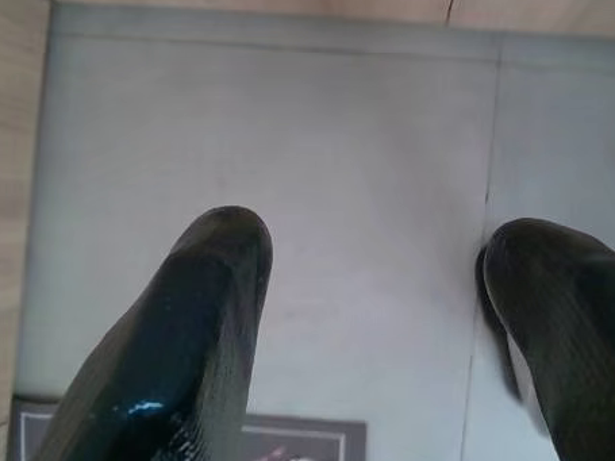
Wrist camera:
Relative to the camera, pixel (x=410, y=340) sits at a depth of 25.3 in.
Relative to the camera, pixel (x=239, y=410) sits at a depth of 3.2 in.
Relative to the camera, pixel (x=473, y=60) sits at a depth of 24.3 in.
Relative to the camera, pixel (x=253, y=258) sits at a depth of 3.4 in.
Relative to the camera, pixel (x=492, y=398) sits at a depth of 24.7 in.
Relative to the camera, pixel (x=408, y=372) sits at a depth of 25.4 in.
